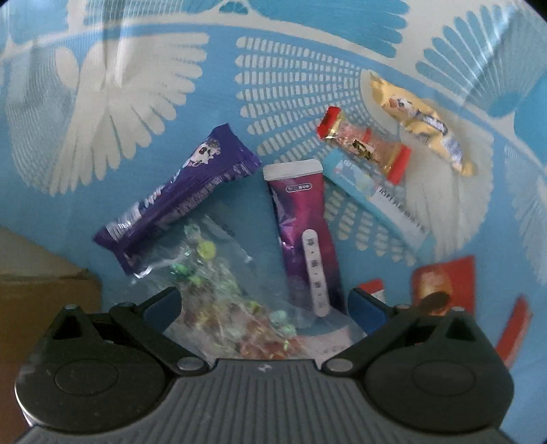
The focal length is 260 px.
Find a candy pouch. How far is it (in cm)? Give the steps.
Pixel: (295, 184)
Opposite edges: (291, 161), (316, 315)
Size in pixels = sqrt((316 - 291)**2 + (315 - 161)**2) = 156 px
True size ~ 10.5 cm
Distance = focal length * true size / size in pixels = 260 * 10.5 / 156 = 17.5 cm
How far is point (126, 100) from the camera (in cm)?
16.9
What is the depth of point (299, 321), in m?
0.160
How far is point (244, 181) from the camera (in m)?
0.171
